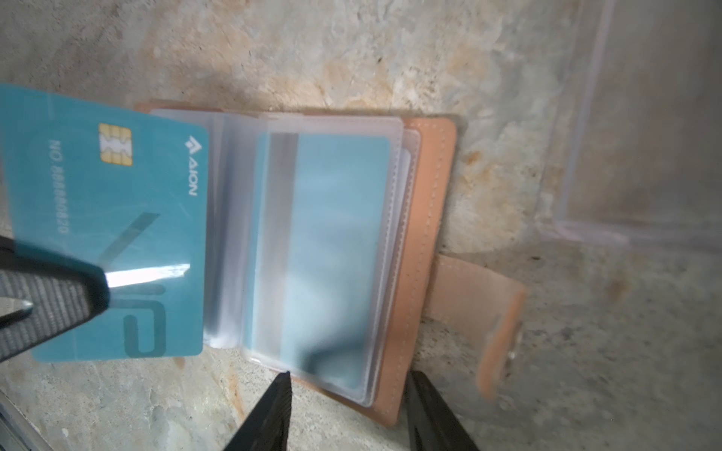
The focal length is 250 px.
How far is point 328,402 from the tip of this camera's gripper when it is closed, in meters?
0.028

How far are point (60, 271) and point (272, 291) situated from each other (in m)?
0.072

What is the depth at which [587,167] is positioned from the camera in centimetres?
7.6

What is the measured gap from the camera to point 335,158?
0.333 feet

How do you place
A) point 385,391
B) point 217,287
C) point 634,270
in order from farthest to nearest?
1. point 217,287
2. point 385,391
3. point 634,270

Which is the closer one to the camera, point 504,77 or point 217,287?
point 504,77

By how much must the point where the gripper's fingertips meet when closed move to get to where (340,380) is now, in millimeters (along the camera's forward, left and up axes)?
(13, 5, -6)

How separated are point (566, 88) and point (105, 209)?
15.5cm

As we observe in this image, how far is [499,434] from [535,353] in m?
0.031

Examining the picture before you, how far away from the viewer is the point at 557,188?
0.260 ft

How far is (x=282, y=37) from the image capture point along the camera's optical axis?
11.1 centimetres

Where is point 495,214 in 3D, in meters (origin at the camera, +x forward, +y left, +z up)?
(0.086, -0.049, 0.008)

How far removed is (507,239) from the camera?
0.085 meters

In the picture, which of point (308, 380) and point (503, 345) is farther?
point (308, 380)

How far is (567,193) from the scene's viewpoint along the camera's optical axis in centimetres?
7.8

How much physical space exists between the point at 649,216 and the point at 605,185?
1.3 centimetres

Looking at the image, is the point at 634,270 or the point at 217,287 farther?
the point at 217,287

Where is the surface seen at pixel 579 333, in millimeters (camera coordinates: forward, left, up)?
(80, -73, -28)

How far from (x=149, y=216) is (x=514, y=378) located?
5.57 inches

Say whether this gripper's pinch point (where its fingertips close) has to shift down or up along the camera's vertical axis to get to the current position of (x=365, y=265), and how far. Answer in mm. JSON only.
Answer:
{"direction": "up", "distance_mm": 41}

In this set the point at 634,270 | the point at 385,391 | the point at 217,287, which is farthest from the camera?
the point at 217,287

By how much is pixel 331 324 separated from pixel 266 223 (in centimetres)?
5.1

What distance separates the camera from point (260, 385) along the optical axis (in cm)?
12.7

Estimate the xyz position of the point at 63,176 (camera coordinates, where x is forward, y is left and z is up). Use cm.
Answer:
(8.2, 9.3, 1.9)

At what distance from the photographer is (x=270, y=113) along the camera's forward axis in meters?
0.113

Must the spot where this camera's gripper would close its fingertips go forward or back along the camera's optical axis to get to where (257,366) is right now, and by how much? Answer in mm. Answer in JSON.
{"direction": "forward", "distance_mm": 32}

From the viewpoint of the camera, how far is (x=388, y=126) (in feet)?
0.309
